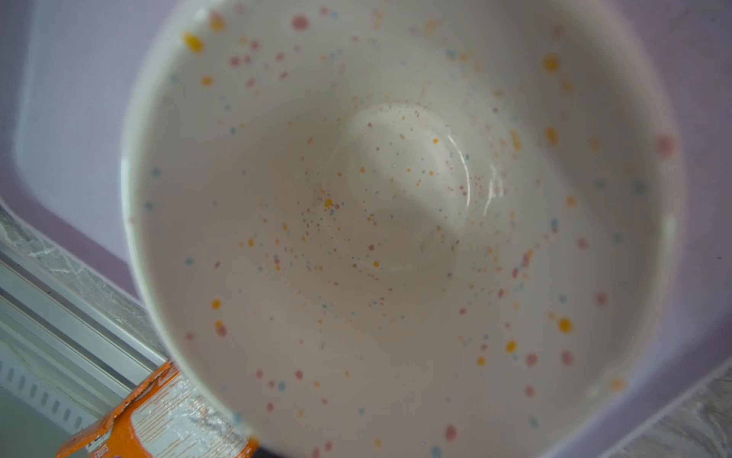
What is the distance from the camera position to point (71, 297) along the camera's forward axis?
18.6 centimetres

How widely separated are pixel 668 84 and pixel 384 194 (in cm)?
12.4

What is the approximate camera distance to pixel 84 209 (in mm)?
161

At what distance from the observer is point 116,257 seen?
0.166m

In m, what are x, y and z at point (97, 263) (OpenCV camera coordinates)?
(-0.167, 0.023, 0.160)

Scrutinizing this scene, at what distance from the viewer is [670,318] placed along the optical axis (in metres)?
0.128

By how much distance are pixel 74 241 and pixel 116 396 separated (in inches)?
4.82

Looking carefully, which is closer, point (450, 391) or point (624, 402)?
point (450, 391)

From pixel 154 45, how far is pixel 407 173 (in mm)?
141

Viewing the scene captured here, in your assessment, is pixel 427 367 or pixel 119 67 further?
pixel 119 67

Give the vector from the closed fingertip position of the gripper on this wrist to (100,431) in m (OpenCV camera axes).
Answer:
(-0.181, 0.080, 0.079)

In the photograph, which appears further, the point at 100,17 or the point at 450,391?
the point at 100,17

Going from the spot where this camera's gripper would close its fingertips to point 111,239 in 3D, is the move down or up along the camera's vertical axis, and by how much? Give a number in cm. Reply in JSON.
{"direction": "up", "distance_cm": 4.2}

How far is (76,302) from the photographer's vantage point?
0.186 meters

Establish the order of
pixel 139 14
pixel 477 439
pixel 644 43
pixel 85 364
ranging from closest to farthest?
pixel 477 439 → pixel 644 43 → pixel 139 14 → pixel 85 364

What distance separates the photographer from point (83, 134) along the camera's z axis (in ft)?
0.487

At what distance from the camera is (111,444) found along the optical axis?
0.568ft

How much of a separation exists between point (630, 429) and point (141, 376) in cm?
31.4

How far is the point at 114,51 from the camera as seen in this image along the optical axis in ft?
0.441

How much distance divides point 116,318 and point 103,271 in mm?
47

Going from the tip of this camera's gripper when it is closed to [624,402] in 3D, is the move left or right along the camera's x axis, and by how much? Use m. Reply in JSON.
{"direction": "right", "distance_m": 0.140}

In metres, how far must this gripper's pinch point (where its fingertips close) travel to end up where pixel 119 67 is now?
0.188

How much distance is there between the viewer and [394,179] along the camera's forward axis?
0.119 m

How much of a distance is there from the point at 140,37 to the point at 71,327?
0.660ft

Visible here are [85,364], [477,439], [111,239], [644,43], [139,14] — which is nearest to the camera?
[477,439]

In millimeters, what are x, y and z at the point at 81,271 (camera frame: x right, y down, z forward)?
(-198, 30, 178)

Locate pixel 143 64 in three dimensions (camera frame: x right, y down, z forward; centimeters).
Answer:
(-11.6, -7.7, 13.3)
